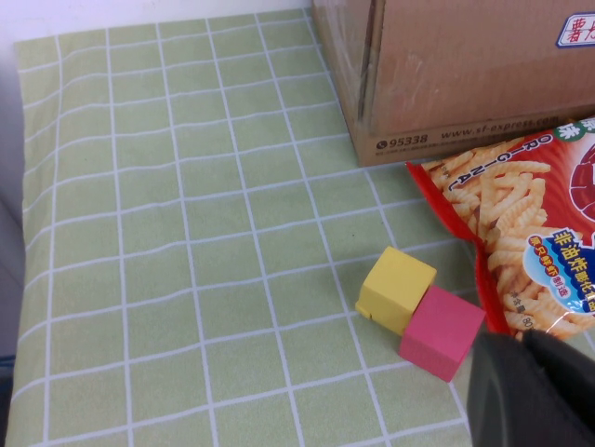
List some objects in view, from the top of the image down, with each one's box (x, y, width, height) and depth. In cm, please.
brown cardboard box: [313, 0, 282, 166], 36.9 cm
red snack bag: [407, 118, 188, 221], 34.6 cm
yellow block: [355, 247, 82, 88], 34.3 cm
pink block: [399, 286, 86, 96], 32.6 cm

